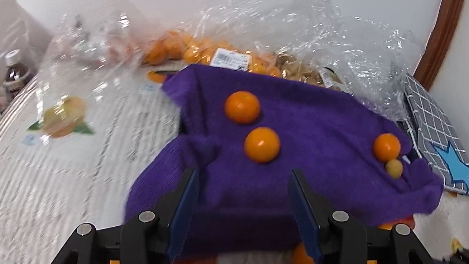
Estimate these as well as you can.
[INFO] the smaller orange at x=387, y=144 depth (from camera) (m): 0.253
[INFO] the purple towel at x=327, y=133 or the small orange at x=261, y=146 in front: small orange
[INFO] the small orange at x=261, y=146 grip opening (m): 0.035
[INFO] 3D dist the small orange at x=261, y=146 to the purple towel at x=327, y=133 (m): 0.131
